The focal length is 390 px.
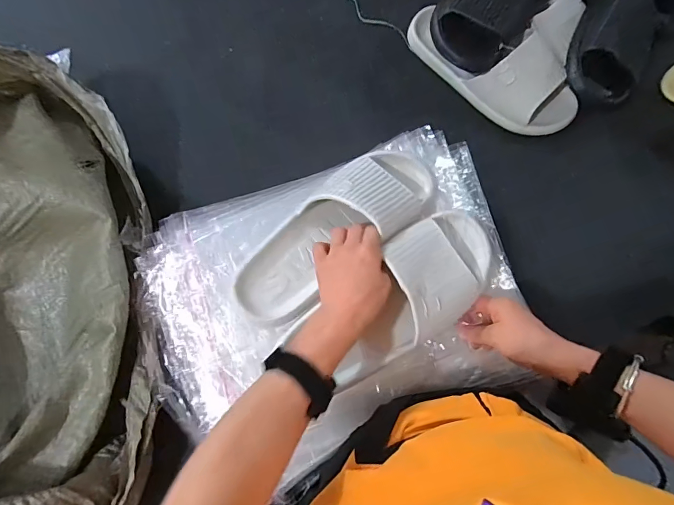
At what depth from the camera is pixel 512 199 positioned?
657mm

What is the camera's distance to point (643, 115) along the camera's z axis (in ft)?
1.803

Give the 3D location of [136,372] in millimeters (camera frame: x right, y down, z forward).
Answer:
(-239, 143, 469)

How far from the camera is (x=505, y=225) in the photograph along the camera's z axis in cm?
67.2

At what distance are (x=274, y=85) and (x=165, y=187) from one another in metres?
0.232

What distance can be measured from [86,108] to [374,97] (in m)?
0.395

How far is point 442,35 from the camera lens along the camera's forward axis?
53.8 centimetres

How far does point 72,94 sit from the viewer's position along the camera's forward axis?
486mm

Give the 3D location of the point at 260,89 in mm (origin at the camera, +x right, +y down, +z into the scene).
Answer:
(-118, -251, 609)

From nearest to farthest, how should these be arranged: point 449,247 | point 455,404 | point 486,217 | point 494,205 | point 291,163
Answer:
point 455,404, point 449,247, point 486,217, point 291,163, point 494,205

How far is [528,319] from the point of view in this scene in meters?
0.409

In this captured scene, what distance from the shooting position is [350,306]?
369 millimetres

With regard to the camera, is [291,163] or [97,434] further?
[291,163]

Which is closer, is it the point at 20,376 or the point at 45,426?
the point at 45,426

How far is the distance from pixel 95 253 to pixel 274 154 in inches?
10.93

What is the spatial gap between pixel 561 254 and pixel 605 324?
129 mm

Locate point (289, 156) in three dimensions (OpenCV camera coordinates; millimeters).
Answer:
(-72, -147, 601)

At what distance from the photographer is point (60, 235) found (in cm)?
46.9

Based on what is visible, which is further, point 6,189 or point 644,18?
point 644,18

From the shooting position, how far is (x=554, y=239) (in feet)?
2.134

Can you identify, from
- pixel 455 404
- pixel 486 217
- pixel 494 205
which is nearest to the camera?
pixel 455 404

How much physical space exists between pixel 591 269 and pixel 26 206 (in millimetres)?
795

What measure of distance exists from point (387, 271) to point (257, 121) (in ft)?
1.116
